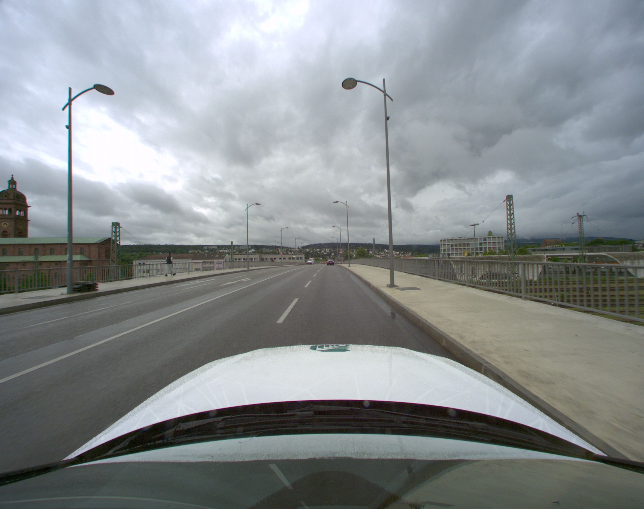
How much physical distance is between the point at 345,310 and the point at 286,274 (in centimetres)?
1248

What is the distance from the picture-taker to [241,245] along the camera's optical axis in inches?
1273

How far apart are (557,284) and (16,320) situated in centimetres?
1376

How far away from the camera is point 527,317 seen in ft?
16.7

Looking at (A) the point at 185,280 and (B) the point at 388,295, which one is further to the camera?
(A) the point at 185,280

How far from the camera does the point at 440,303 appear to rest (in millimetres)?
6781

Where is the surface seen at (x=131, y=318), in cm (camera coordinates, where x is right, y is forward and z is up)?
(-516, 638, -172)

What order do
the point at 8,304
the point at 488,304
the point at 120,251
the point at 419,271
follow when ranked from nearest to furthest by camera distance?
the point at 488,304, the point at 8,304, the point at 419,271, the point at 120,251

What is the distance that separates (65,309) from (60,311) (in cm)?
23

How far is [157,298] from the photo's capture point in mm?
9503

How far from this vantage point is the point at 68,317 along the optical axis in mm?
6977

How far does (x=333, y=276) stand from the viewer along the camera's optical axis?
1745cm

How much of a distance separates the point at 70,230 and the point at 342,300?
11576 millimetres

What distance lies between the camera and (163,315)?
22.0 feet

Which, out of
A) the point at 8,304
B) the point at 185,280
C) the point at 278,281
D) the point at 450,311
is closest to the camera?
the point at 450,311

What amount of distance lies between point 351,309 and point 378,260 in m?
18.0

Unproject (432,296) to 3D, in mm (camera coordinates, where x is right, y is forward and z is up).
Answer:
(3697, 8403, -1492)

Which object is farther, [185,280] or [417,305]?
[185,280]

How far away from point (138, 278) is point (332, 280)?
44.0 ft

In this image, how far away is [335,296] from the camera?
921 cm

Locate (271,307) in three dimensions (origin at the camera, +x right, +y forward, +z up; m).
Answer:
(-1.70, 7.52, -1.66)

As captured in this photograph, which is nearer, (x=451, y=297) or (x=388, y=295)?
(x=451, y=297)

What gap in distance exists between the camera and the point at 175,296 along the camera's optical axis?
9809mm
